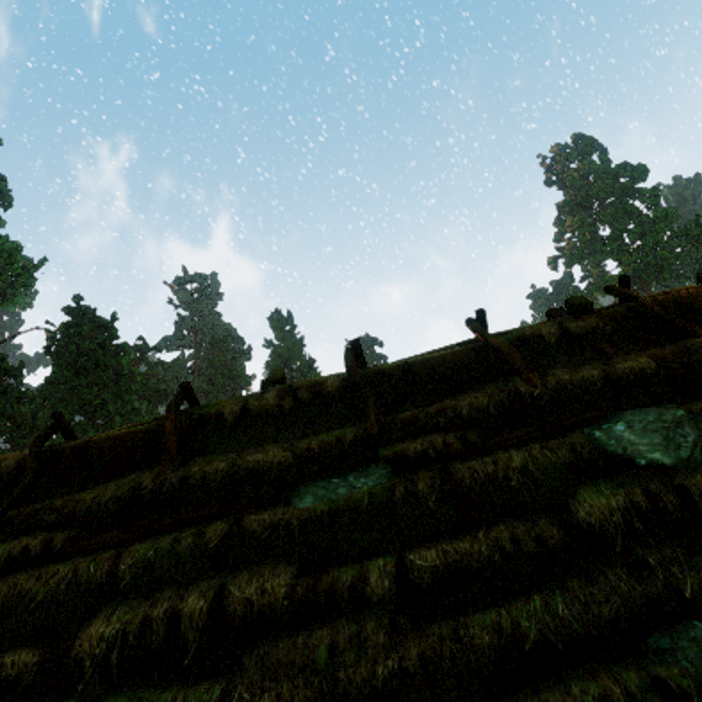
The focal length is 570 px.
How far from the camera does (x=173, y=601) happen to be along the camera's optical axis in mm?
4357

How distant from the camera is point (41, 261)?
55790 mm

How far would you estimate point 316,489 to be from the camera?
5.22 m

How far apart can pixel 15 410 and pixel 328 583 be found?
45760 millimetres

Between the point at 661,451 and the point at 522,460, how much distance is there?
3.52 feet

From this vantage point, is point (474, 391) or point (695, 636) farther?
point (474, 391)

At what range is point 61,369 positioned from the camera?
47825 millimetres

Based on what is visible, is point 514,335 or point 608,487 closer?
point 608,487

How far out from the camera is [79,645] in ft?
13.9

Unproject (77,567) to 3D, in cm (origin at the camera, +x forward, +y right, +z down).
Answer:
(499, -231, 184)

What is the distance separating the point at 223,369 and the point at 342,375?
60.2 metres

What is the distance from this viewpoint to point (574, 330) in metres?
6.85

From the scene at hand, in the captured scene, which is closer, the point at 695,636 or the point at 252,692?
the point at 695,636

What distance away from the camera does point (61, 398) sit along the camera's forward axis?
4769cm

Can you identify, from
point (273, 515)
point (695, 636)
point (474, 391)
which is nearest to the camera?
point (695, 636)

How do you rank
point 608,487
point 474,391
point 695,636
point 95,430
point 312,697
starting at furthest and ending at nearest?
1. point 95,430
2. point 474,391
3. point 608,487
4. point 312,697
5. point 695,636

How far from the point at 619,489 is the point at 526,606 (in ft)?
4.23

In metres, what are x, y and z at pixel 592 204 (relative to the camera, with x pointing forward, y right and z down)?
(78.13, 33.93, -20.59)

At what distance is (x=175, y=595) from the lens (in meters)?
4.41

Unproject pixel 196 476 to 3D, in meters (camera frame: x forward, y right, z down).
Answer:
(5.87, -1.55, 1.27)

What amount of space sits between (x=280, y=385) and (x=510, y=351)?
2.80m

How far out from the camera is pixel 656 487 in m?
4.20

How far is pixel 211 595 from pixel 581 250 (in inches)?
3080
